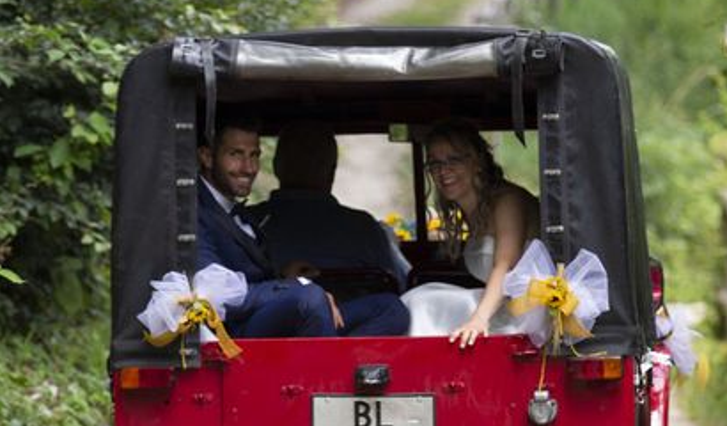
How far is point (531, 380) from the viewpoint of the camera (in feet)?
55.3

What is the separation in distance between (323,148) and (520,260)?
85.5 inches

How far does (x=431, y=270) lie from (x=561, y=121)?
12.7 feet

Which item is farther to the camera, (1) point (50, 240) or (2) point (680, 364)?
(1) point (50, 240)

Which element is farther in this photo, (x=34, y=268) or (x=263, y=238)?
(x=34, y=268)

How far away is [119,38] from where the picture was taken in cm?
2448

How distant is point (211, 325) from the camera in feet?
55.3

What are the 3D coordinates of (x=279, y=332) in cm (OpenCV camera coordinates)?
(-33, 47, 1734)

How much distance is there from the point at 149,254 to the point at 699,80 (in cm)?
4454

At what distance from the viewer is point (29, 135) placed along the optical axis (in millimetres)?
24183

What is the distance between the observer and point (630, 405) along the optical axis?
16.9 meters

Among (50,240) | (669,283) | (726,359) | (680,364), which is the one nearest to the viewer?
(680,364)

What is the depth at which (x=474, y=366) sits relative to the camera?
16.8 meters

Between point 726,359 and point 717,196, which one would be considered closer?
point 726,359

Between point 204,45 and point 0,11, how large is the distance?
659 centimetres

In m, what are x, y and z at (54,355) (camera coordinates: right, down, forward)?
(-1.72, 0.79, 24.58)

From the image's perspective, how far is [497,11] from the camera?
64909 millimetres

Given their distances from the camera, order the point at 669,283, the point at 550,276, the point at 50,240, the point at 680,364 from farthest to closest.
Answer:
1. the point at 669,283
2. the point at 50,240
3. the point at 680,364
4. the point at 550,276

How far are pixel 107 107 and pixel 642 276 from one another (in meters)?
6.97

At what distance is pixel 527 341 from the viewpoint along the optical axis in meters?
16.8

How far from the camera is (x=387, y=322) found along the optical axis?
1755 cm

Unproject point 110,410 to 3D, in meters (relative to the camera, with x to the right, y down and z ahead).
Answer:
(-1.43, 1.12, 24.97)

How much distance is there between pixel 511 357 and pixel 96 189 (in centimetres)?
853
